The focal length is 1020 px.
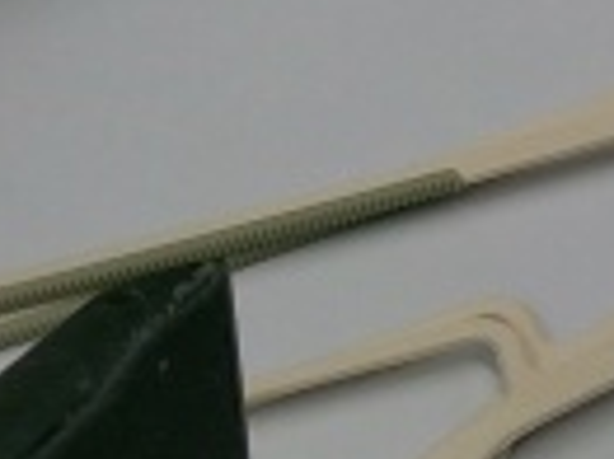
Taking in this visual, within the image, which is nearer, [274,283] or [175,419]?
[175,419]

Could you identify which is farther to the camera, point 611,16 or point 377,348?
point 611,16

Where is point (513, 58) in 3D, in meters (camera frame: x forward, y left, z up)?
(0.316, -0.064, 0.054)

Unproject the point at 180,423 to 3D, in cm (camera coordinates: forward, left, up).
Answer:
(8.9, 1.0, -1.6)

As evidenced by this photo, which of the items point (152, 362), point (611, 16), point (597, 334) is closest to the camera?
point (152, 362)

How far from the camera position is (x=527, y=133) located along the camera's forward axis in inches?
11.30

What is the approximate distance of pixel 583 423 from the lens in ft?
0.720

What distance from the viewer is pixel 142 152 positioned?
0.329 meters

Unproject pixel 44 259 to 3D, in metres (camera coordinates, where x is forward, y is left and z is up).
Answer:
(0.307, 0.069, -0.009)

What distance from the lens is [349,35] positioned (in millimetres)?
347

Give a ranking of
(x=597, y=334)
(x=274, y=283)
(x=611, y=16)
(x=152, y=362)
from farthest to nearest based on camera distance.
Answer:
1. (x=611, y=16)
2. (x=274, y=283)
3. (x=597, y=334)
4. (x=152, y=362)

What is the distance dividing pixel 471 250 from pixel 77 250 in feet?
0.363

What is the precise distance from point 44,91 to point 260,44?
7.1 cm

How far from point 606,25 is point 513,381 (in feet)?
0.461

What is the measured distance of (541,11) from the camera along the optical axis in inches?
12.97

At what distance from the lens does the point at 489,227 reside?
269 mm

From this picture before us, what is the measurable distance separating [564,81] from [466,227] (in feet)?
0.210

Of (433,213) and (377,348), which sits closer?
(377,348)

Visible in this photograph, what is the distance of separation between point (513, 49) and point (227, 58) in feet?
0.313

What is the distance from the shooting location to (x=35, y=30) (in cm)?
39.4

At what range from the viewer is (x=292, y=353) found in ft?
0.845

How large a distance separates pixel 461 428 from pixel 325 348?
4.6cm

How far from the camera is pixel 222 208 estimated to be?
0.301m
